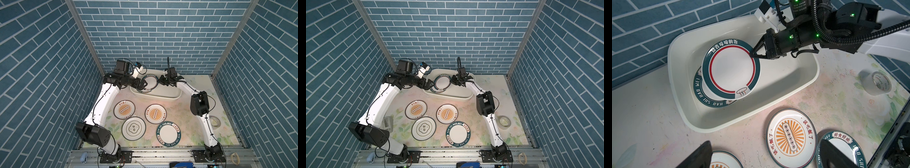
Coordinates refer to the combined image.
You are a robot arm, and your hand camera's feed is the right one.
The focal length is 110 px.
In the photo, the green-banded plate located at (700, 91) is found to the left of the gripper.
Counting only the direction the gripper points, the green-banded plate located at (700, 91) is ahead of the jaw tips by 26.8 centimeters.
